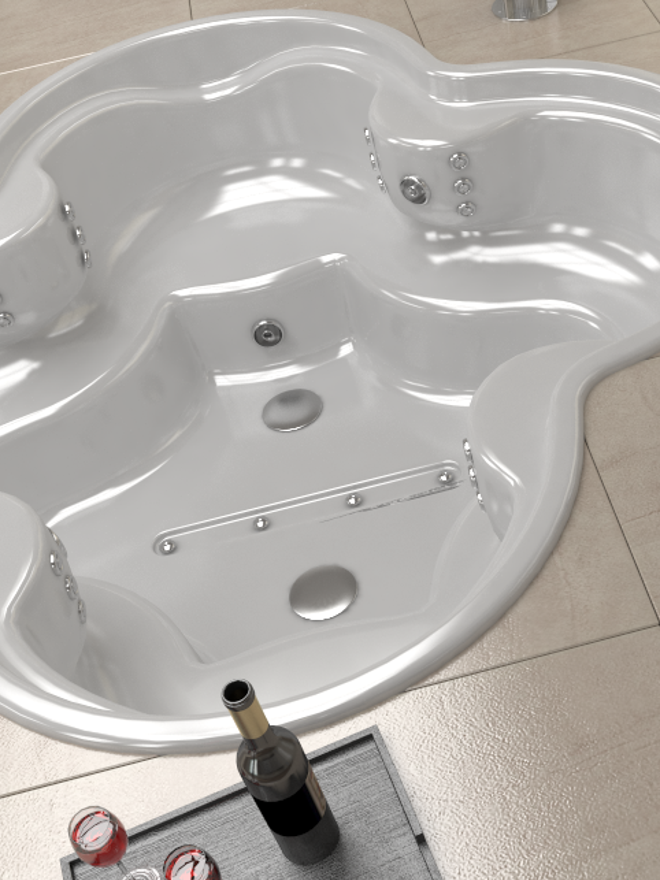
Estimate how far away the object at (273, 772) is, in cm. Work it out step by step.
Opposite edges: (231, 681), (321, 860)
Physical size ≈ 21.5 cm
Apparent size = √((321 - 231)² + (860 - 681)²) = 200 px
Focal length ≈ 1210 px
Distance = focal length × physical size / apparent size = 1210 × 21.5 / 200 = 130.1 cm
